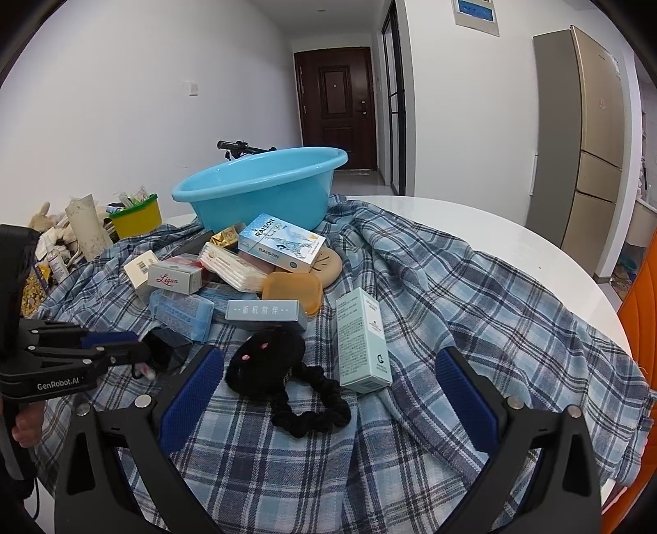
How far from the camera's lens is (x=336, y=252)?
32.1 cm

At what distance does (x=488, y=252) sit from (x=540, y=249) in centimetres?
13.1

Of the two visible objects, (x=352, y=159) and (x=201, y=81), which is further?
(x=352, y=159)

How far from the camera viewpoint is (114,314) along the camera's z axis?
0.859 ft

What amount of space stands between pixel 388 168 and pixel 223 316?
334.5 centimetres

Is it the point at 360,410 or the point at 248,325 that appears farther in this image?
the point at 248,325

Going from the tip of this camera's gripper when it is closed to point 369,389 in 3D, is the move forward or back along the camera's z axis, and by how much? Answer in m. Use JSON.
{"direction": "forward", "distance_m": 0.038}

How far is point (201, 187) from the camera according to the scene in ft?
1.416

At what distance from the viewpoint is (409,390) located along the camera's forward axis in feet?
0.543

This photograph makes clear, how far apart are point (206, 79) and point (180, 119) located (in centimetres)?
43.0

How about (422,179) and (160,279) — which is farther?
(422,179)

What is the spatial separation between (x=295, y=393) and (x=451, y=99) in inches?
65.88

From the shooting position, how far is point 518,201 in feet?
4.597

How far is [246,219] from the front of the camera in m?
0.317

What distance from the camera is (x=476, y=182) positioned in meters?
1.402

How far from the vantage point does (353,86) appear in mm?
3144

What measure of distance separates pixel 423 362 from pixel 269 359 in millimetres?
124

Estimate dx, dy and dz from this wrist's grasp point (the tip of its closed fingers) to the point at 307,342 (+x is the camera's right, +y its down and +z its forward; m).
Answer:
(-0.019, 0.024, 0.092)

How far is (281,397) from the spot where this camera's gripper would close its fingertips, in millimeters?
76

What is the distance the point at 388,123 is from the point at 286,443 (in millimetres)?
3435

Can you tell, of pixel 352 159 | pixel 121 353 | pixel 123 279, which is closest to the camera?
pixel 121 353

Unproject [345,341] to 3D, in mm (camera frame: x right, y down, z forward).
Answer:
(14, 50, 184)

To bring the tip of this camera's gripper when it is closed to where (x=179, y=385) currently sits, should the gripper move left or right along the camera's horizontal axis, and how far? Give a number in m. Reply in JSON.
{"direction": "left", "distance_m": 0.053}

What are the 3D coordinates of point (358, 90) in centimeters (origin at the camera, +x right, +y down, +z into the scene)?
(49.3, -288.7, 317.3)

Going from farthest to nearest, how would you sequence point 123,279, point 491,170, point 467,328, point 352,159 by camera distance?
point 352,159, point 491,170, point 123,279, point 467,328

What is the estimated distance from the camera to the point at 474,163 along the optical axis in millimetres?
1328

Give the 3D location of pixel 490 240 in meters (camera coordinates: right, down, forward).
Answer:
(0.280, -0.058, 0.365)
